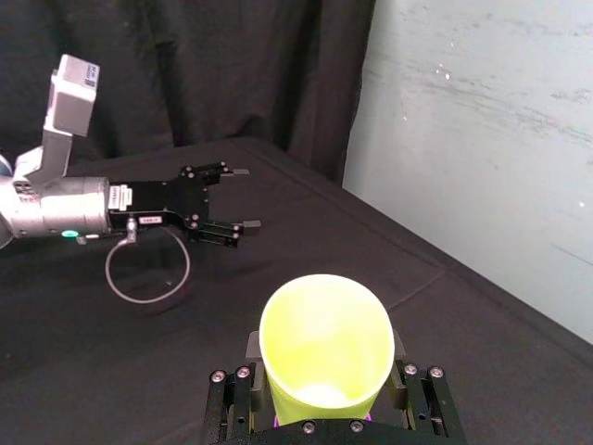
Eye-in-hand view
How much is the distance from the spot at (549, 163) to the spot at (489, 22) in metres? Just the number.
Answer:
0.271
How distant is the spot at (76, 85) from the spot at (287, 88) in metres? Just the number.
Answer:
0.645
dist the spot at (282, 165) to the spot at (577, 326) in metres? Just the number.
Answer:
0.632
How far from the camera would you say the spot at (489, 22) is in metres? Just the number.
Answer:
0.641
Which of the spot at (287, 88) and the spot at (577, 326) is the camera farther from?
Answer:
spot at (287, 88)
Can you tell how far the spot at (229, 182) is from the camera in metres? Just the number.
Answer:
0.679
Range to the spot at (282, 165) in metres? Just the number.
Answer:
0.756
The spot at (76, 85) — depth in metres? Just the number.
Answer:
0.249
